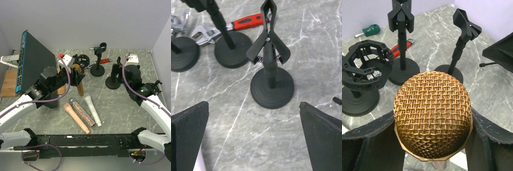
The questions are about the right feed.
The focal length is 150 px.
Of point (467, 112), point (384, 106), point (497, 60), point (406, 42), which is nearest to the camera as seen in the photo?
point (467, 112)

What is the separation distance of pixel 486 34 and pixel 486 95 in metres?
0.341

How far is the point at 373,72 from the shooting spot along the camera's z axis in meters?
0.277

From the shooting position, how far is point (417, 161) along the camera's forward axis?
1.280ft

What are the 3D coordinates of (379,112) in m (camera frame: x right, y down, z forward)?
(-0.133, 0.077, 0.449)

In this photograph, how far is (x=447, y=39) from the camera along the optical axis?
647mm

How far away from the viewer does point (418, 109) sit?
3.70 inches

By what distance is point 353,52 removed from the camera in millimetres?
289

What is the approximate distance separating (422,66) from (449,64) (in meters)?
0.102

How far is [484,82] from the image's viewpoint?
545mm

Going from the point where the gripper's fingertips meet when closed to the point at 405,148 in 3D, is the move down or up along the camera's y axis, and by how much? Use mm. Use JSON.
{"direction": "down", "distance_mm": 22}

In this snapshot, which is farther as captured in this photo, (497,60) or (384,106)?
(384,106)

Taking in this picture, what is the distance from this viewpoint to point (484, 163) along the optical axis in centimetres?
6.9

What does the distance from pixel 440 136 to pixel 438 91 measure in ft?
0.090

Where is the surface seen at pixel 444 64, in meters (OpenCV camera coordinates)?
(0.063, -0.075, 0.552)

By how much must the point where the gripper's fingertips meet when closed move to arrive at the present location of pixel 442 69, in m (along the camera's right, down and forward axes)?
(0.044, -0.075, 0.390)

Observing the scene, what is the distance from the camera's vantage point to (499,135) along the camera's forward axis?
0.067 meters

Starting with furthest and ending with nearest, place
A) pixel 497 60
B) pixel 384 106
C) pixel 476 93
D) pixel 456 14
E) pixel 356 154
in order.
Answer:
pixel 476 93
pixel 384 106
pixel 456 14
pixel 497 60
pixel 356 154

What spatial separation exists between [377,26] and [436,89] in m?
0.572

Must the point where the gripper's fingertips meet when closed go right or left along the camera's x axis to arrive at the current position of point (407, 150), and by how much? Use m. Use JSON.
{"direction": "left", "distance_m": 0.023}

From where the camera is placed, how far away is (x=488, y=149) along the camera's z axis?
0.063 m

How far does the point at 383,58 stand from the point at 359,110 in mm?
185

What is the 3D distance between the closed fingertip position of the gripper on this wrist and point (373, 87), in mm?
190

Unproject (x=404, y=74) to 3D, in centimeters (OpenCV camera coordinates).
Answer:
(-7.4, -3.6, 50.9)

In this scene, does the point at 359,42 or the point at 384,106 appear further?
the point at 384,106

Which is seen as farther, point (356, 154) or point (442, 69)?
point (442, 69)

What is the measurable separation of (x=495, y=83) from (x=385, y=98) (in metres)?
0.387
